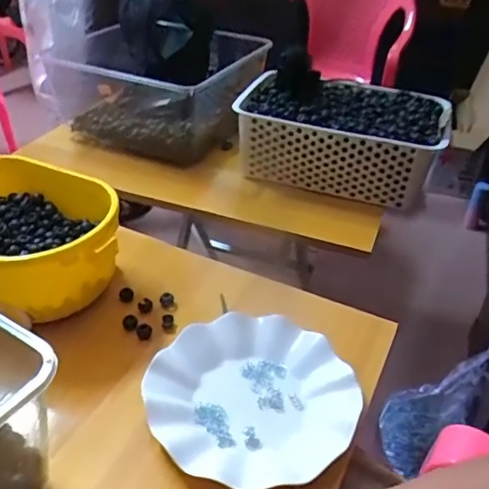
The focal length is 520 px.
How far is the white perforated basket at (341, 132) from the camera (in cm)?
81.6
